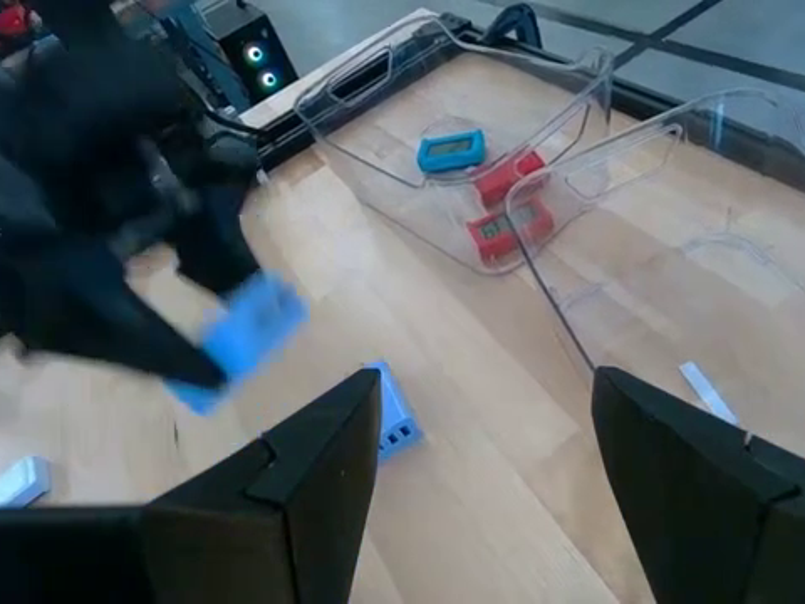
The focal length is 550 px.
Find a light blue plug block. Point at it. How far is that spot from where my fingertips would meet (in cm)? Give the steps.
Where the fingertips would meet: pixel (495, 391), depth ≈ 10.9 cm
Light blue plug block: pixel (264, 317), depth ≈ 24.5 cm
Forward = object depth - fingertip depth = 24.5 - 10.9 = 13.6 cm
Right of the fingertips ≈ -9.1 cm
Down from the fingertips ≈ -1.0 cm
Distance = √(forward² + right² + down²) = √(13.6² + (-9.1)² + (-1.0)²) = 16.4 cm
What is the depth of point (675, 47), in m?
2.108
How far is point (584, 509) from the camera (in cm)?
30.3
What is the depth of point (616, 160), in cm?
47.7
